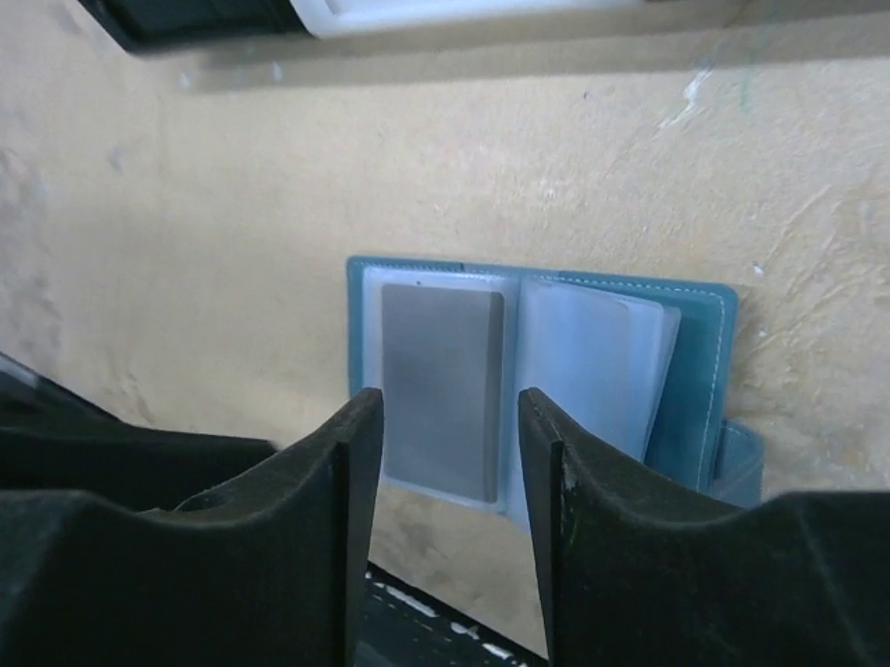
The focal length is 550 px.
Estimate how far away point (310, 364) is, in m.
0.28
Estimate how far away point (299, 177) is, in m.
0.26
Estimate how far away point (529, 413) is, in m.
0.13
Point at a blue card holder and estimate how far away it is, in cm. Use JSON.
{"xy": [705, 452], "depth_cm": 17.4}
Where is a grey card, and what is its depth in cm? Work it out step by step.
Pixel: (442, 334)
Edge pixels: (436, 489), (443, 288)
Apparent span = √((443 − 436)² + (489 − 288)²) = 201 px
True span ≈ 8.5 cm
Depth = focal length × true span ÷ apparent span = 550 × 8.5 ÷ 201 = 23.3 cm
